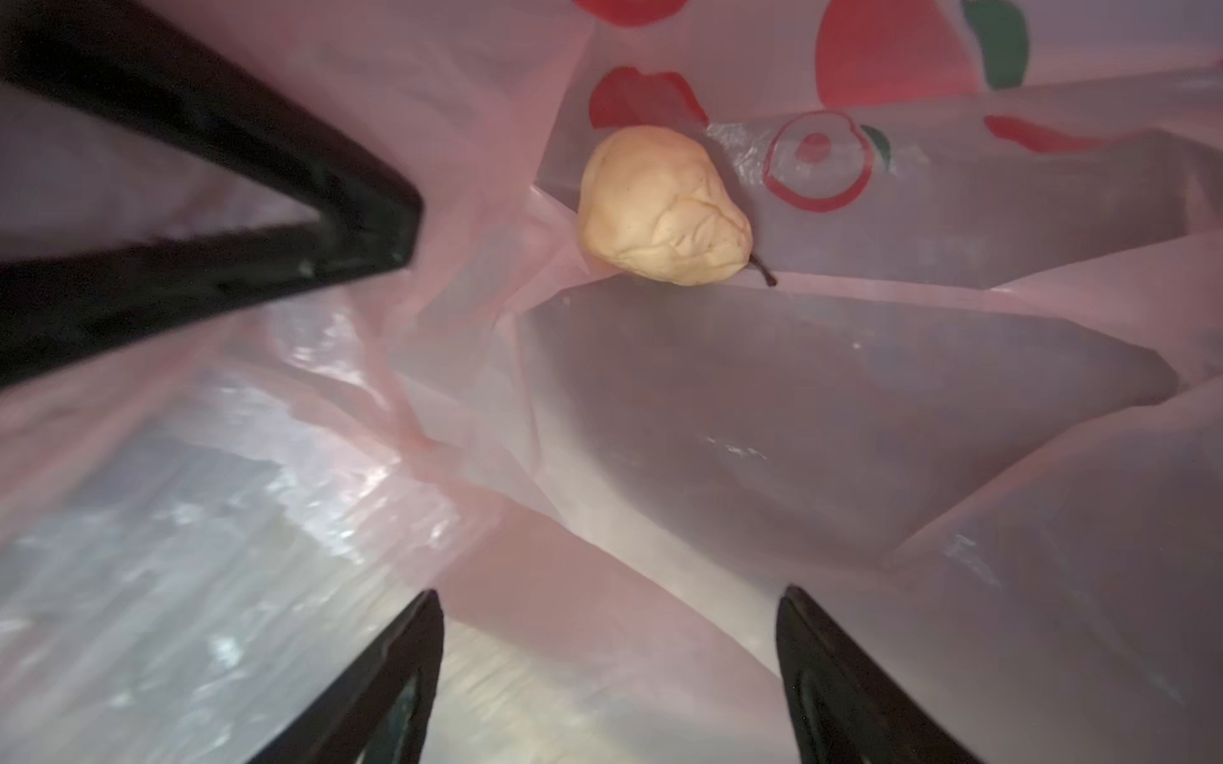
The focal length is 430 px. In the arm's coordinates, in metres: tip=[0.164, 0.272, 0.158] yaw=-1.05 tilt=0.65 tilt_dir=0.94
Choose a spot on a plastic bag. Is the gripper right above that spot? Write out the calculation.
Plastic bag: at (923, 433)
Spot straight below the gripper: (676, 504)
Offset right in the image ≈ 0.116 m
Offset up in the image ≈ 0.036 m
Image right, in the arm's axes = (cos(yaw), sin(yaw)) = (cos(-1.05), sin(-1.05)) = (0.498, -0.867)
Image up, in the arm's axes = (-sin(yaw), cos(yaw)) = (0.867, 0.498)
Move = offset right · image right + offset up · image up = 0.116 · (0.498, -0.867) + 0.036 · (0.867, 0.498) = (0.089, -0.083) m
Goal = tip + move = (0.164, 0.272) + (0.089, -0.083) = (0.253, 0.189) m
Length of the move = √(0.089² + (-0.083)²) = 0.122 m
Lined up (within 0.02 m)? 0.122 ≥ 0.02, so no
